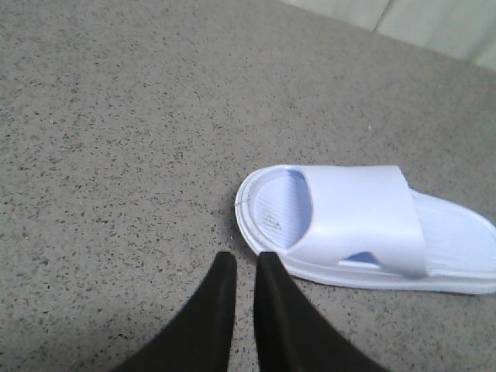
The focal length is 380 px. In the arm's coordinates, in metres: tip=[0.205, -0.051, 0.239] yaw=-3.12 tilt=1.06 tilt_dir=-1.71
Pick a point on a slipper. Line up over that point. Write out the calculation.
Slipper: at (345, 226)
Spot straight below the gripper: (171, 371)
Gap right in the picture: about 0.098 m
Gap up in the picture: about 0.086 m
Picture right, in the arm's axes = (cos(yaw), sin(yaw)) = (cos(-3.12), sin(-3.12)) = (-1.000, -0.022)
Picture up, in the arm's axes = (-sin(yaw), cos(yaw)) = (0.022, -1.000)
Move = gap right * picture right + gap up * picture up = 0.098 * (-1.000, -0.022) + 0.086 * (0.022, -1.000) = (-0.096, -0.088) m
Target = tip + move = (0.205, -0.051) + (-0.096, -0.088) = (0.109, -0.139) m
Distance to move = sqrt((-0.096)^2 + (-0.088)^2) = 0.130 m
Lined up before the move (within 0.02 m)? 0.130 >= 0.02, so no
